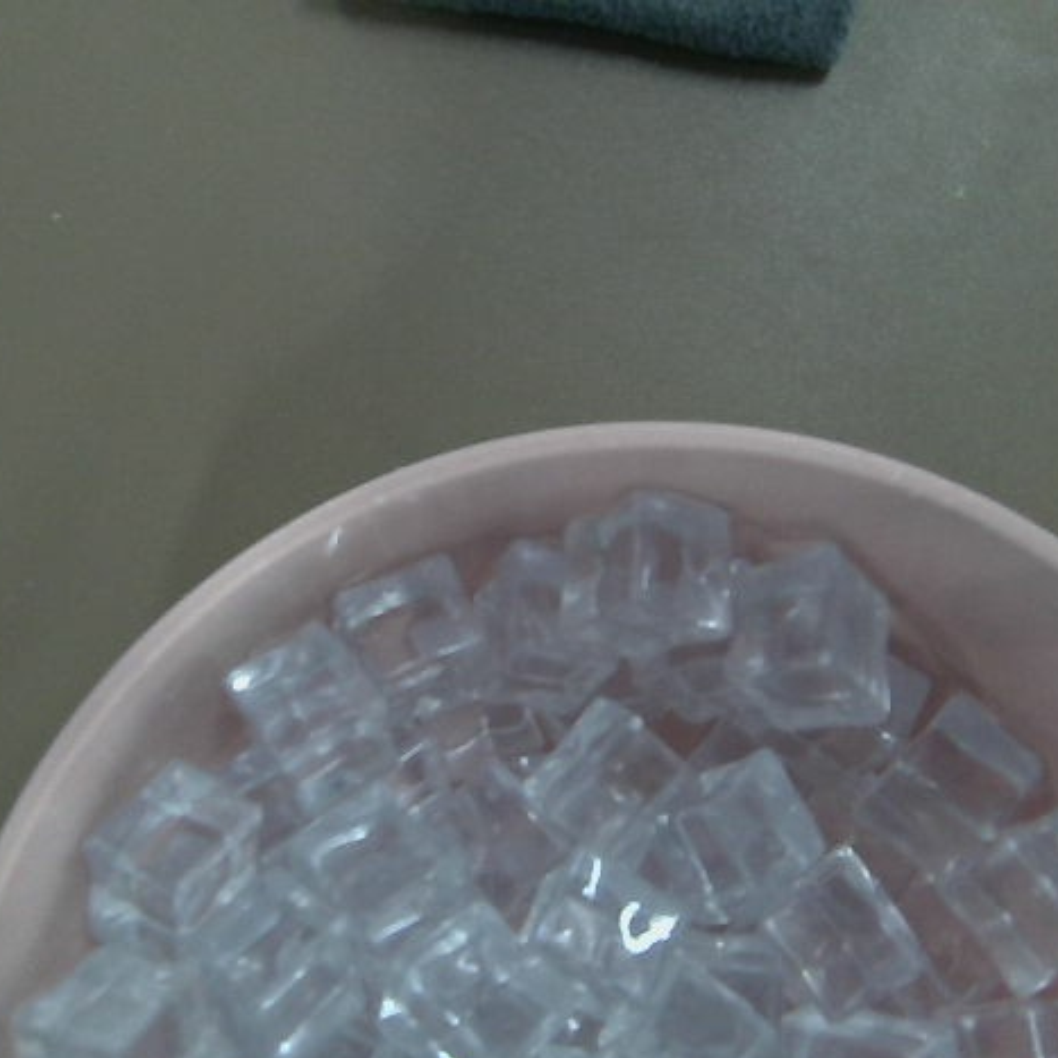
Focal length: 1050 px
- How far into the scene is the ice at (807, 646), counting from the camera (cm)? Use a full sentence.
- The ice at (807, 646) sits 18.0 cm from the camera.
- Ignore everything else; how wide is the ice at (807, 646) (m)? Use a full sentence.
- Width-wise, the ice at (807, 646) comes in at 0.026 m.
